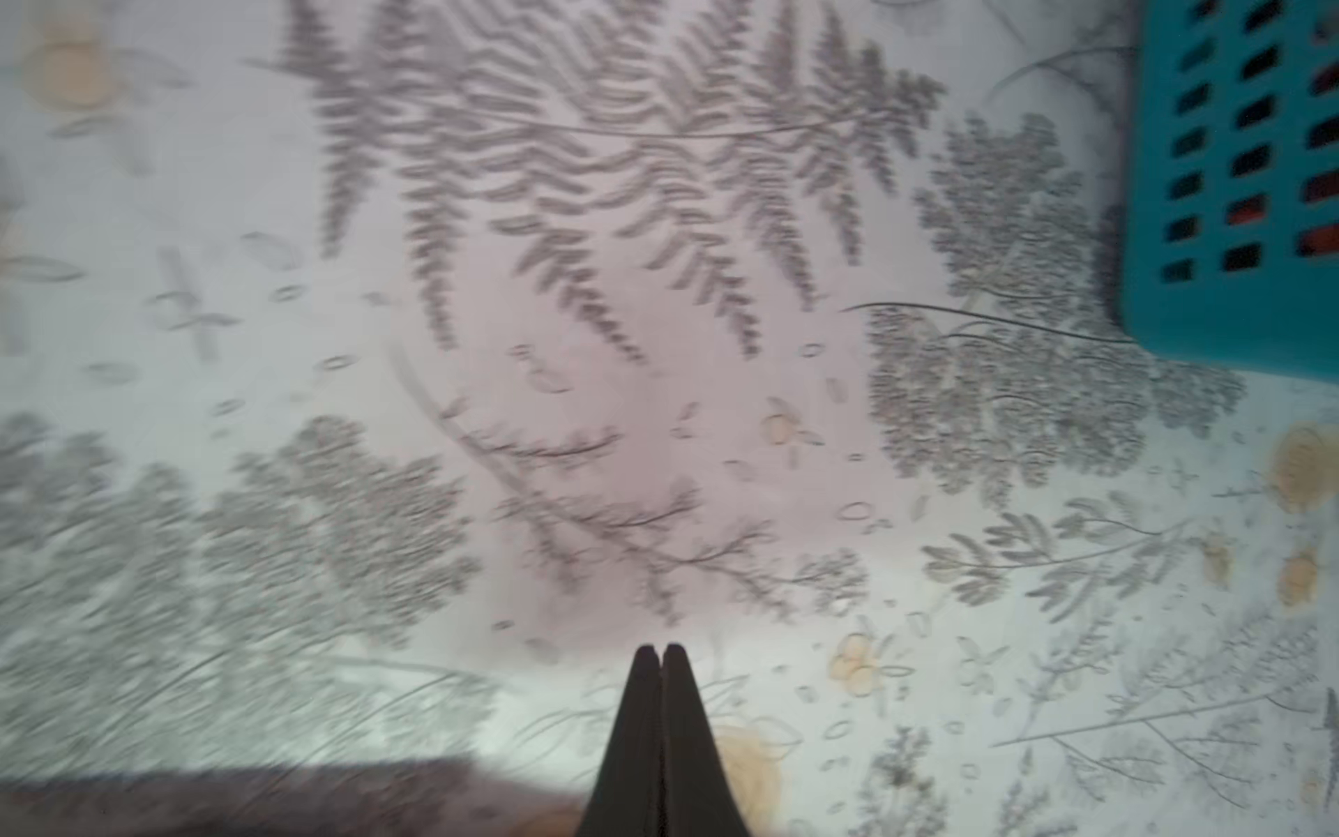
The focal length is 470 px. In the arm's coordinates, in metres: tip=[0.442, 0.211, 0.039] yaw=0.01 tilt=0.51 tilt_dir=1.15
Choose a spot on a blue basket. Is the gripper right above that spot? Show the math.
Blue basket: pixel (1206, 106)
Where the gripper would land: (636, 624)
Offset right in the image: about 0.147 m
Offset up in the image: about 0.124 m
Image right, in the arm's axes = (cos(yaw), sin(yaw)) = (cos(0.01), sin(0.01)) = (1.000, 0.010)
Image up, in the arm's axes = (-sin(yaw), cos(yaw)) = (-0.010, 1.000)
Move = offset right * image right + offset up * image up = 0.147 * (1.000, 0.010) + 0.124 * (-0.010, 1.000) = (0.146, 0.125) m
Target = tip + move = (0.442, 0.211) + (0.146, 0.125) = (0.588, 0.336) m
Length of the move = sqrt(0.146^2 + 0.125^2) = 0.192 m
Lined up (within 0.02 m)? 0.192 >= 0.02, so no
